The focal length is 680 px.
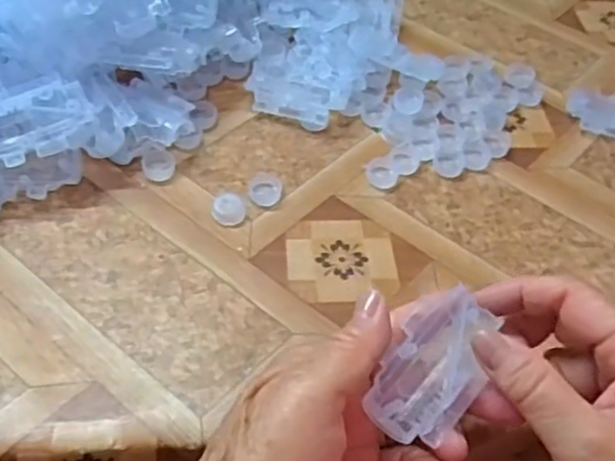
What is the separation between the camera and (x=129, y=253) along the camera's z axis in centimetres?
38.5

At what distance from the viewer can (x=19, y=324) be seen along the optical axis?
34.9cm

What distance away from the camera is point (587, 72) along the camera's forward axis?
0.54 metres

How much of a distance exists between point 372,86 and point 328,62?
0.136 ft

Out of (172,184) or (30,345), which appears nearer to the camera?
(30,345)

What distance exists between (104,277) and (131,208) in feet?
0.17

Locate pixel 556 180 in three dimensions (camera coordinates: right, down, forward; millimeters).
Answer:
(165, -34, 463)

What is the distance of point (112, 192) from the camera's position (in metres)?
0.41

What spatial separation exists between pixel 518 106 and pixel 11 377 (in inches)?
14.98

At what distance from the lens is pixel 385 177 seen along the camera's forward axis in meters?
0.44

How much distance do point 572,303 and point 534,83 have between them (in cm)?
27.5

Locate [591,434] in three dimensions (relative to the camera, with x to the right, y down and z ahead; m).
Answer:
(0.102, 0.073, 0.256)

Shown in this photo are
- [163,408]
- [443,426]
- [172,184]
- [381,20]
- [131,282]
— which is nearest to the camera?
[443,426]

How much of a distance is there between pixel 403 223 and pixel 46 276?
0.694ft

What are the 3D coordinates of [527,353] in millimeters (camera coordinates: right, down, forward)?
(87, 48, 278)

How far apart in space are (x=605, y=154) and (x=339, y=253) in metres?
0.22

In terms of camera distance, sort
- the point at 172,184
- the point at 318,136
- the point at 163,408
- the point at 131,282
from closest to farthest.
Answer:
the point at 163,408 → the point at 131,282 → the point at 172,184 → the point at 318,136

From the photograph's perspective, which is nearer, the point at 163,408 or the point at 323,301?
the point at 163,408

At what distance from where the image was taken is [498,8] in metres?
0.58

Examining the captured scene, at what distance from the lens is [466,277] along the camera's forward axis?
0.41 m

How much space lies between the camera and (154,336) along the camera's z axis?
1.165 feet

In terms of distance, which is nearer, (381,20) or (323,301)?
(323,301)

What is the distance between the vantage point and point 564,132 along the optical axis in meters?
0.49
